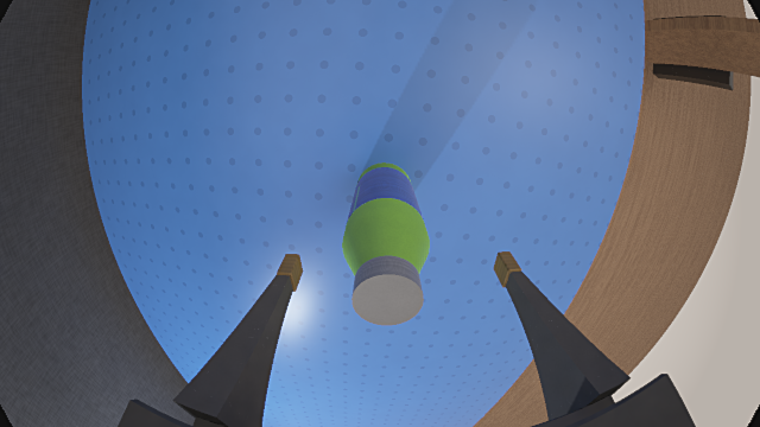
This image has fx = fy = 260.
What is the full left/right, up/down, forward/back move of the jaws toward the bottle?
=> Left by 0.3 inches, up by 0.6 inches and back by 0.1 inches.
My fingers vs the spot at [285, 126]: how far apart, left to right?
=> Left by 3.6 inches.
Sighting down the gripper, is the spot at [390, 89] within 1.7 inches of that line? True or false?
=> False.
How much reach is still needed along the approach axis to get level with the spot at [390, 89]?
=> Approx. 4.7 inches.
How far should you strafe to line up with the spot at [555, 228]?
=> Right by 7.3 inches.
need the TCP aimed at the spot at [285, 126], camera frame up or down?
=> Up.
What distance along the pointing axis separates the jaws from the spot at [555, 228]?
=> Approx. 4.4 inches.
